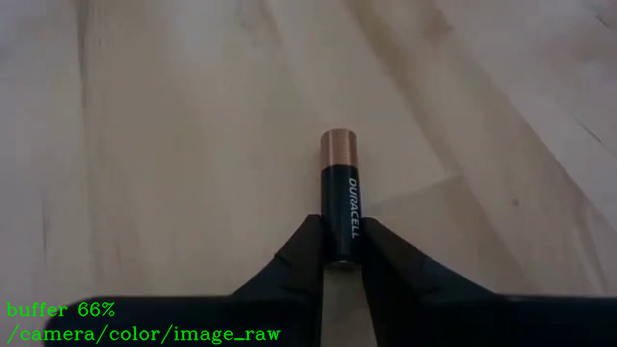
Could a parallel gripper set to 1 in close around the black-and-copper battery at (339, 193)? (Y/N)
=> Y
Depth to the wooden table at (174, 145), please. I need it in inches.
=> The distance from the camera to the wooden table at (174, 145) is 4.7 in.
